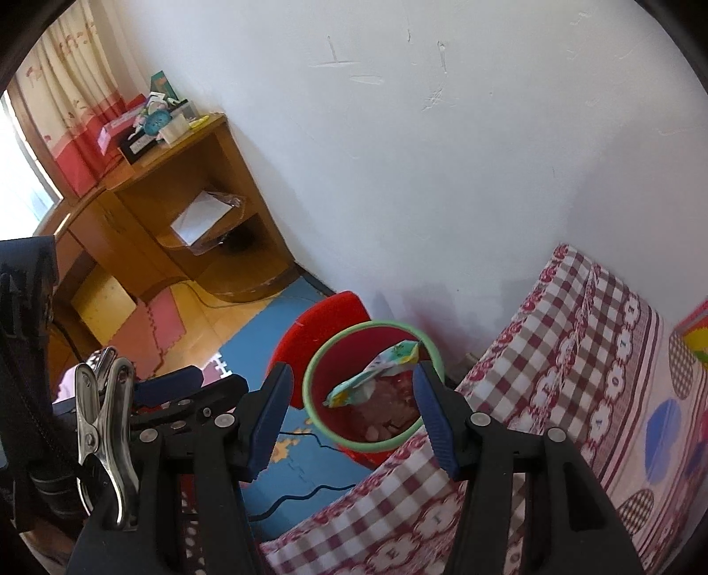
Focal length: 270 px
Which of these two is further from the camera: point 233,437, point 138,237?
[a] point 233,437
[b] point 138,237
b

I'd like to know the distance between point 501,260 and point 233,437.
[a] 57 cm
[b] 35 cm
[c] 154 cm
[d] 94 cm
b

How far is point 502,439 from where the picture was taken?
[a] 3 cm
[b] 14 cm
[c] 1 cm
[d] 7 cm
d

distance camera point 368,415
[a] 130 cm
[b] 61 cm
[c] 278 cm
b

